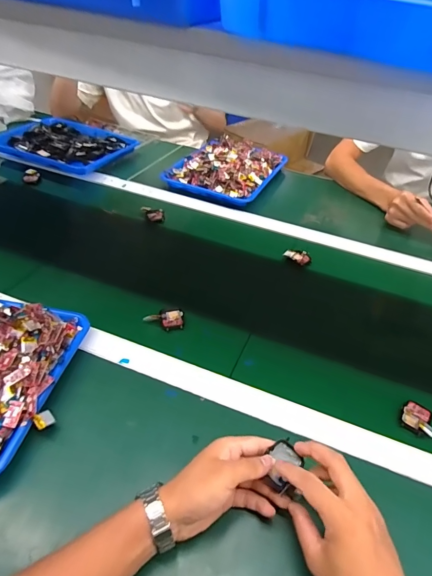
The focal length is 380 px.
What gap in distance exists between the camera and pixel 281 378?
1.813ft

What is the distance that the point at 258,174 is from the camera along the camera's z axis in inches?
36.44

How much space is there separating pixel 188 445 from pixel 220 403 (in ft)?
0.220

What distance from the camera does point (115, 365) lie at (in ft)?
1.778

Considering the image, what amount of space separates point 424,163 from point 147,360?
86.2 centimetres

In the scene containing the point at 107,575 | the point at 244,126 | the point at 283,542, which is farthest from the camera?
the point at 244,126

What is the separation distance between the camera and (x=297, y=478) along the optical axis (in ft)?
1.156

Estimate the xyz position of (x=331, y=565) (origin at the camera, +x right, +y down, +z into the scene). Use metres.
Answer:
(0.099, 0.235, 0.317)

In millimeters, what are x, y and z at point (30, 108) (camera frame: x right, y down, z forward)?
(-540, -530, 1157)

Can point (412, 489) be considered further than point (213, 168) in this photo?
No

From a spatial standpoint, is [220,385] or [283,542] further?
[220,385]

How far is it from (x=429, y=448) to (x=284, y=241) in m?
0.465

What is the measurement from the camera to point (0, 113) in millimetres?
1110

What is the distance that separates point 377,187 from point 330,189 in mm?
120

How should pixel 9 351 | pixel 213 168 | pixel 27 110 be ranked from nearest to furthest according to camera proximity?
1. pixel 9 351
2. pixel 213 168
3. pixel 27 110

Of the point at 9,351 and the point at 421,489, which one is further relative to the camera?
the point at 9,351

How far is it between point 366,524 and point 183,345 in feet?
1.120

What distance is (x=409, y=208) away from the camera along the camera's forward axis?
0.782 meters

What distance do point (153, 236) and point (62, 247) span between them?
7.95 inches

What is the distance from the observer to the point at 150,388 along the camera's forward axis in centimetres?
52.4

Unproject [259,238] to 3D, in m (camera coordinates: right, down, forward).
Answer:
(0.096, -0.108, 0.807)

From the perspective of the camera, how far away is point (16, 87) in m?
1.134

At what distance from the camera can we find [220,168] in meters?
0.919
